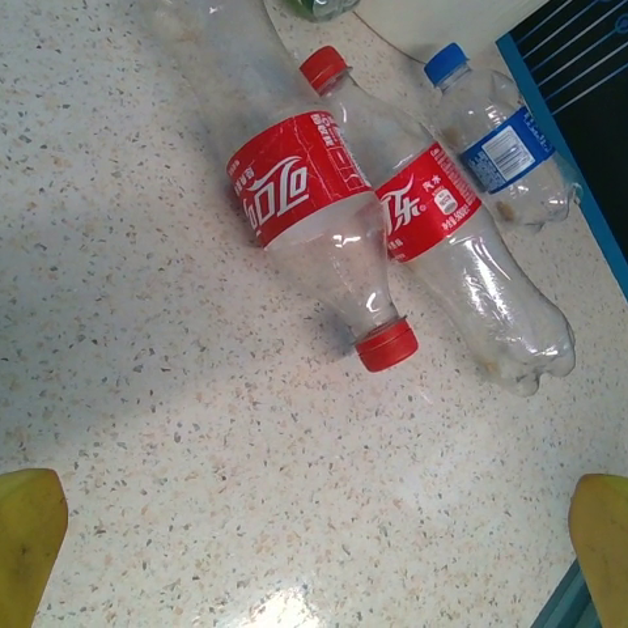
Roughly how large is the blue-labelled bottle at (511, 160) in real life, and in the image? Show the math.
Real size ≈ 15.4 cm
Edge pixels: (439, 52), (551, 221)
Size in the image = √((551 - 439)² + (221 - 52)²) = 203 px
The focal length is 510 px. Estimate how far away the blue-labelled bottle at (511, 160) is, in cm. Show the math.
Depth = focal length · real size / size in the image = 510 · 15.4 / 203 = 38.7 cm
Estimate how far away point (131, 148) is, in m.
0.251
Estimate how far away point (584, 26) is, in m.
0.532
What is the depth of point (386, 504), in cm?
26.8
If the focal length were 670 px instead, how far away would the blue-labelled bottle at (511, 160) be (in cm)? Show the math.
Depth = focal length · real size / size in the image = 670 · 15.4 / 203 = 50.8 cm
